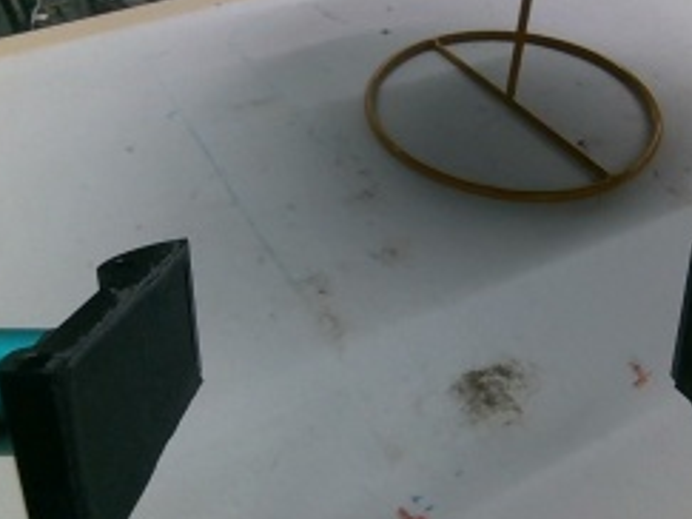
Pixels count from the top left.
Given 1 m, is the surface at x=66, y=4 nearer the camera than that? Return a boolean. false
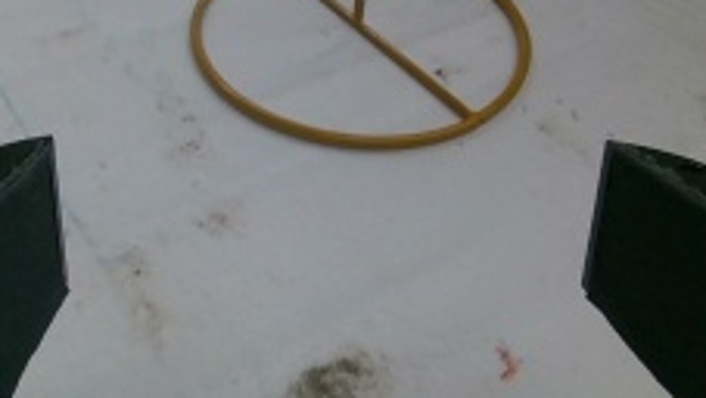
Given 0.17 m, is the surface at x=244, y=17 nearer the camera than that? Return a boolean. false
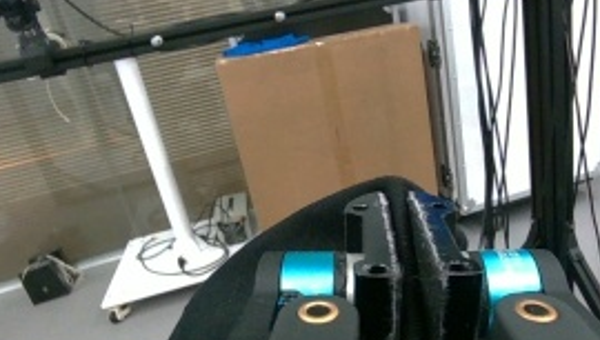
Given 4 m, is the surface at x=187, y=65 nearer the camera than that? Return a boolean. true
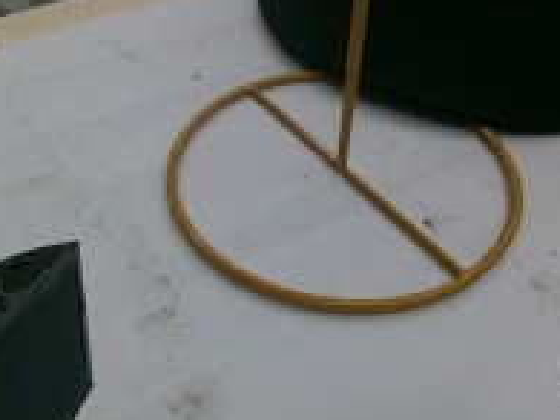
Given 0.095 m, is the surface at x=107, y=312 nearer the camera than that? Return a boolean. false
